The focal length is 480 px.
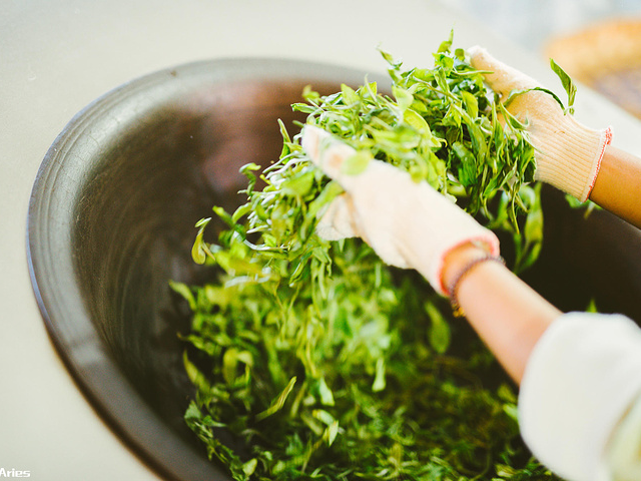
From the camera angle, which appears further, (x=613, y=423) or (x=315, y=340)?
(x=315, y=340)

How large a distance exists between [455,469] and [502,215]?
45 cm

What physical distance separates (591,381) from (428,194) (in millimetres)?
228

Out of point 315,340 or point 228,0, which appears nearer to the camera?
point 315,340

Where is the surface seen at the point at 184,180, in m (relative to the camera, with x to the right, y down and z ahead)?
(-0.24, -0.10, 0.84)

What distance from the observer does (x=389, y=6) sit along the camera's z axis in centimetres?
120

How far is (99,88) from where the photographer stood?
803mm

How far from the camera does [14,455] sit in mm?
487

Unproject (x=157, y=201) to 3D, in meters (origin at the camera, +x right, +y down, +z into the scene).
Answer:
(-0.27, -0.06, 0.81)

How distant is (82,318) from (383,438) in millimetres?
593

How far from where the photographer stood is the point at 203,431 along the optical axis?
0.70 metres

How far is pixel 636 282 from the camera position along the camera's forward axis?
2.44 feet

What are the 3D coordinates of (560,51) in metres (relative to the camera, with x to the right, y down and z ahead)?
(0.97, -0.77, 1.94)

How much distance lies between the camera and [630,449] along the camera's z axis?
37 cm

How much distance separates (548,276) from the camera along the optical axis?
88 cm

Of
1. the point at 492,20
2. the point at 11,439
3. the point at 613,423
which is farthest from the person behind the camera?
the point at 492,20

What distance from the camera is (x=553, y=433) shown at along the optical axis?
1.31ft

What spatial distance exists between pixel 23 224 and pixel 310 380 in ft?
1.60

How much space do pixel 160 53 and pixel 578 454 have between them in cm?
89

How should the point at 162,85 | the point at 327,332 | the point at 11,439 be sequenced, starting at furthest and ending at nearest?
the point at 327,332
the point at 162,85
the point at 11,439

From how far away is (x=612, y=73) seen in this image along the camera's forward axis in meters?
2.00

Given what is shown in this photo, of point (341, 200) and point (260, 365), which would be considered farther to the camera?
point (260, 365)

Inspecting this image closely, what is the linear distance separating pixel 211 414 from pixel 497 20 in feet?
9.32
